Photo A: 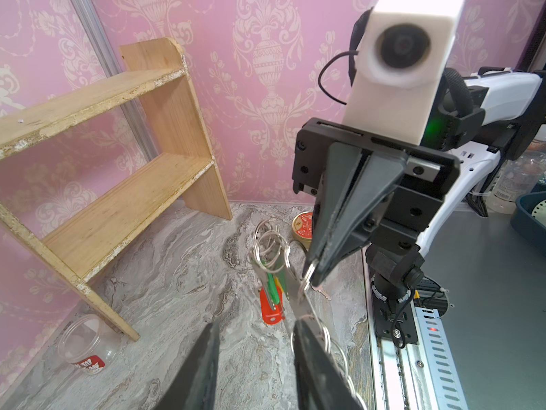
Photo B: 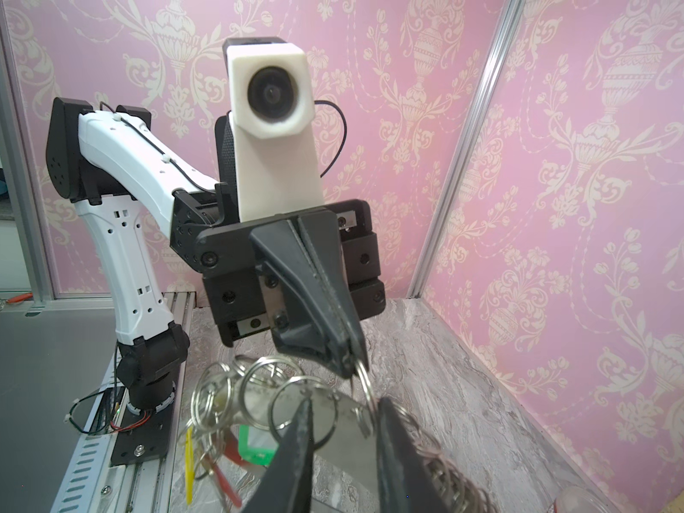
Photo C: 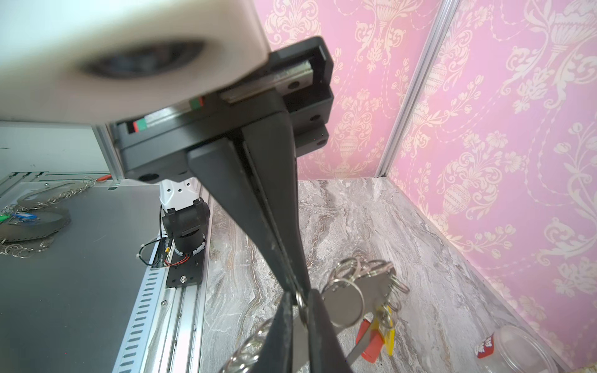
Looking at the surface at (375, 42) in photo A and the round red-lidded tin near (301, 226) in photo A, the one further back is the round red-lidded tin near (301, 226) in photo A.
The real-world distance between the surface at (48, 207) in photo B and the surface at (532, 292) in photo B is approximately 107.8 cm.
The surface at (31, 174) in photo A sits 48.7 cm from the camera.
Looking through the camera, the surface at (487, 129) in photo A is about 38.9 cm away.
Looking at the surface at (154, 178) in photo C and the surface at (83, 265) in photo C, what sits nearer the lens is the surface at (154, 178) in photo C.
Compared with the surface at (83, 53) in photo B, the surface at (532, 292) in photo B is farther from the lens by 17.3 cm.
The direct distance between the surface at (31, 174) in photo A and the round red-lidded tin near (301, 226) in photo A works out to 66.4 cm.
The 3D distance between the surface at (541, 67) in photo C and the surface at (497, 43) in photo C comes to 13.1 cm.
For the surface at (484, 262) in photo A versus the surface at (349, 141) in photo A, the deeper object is the surface at (484, 262) in photo A.
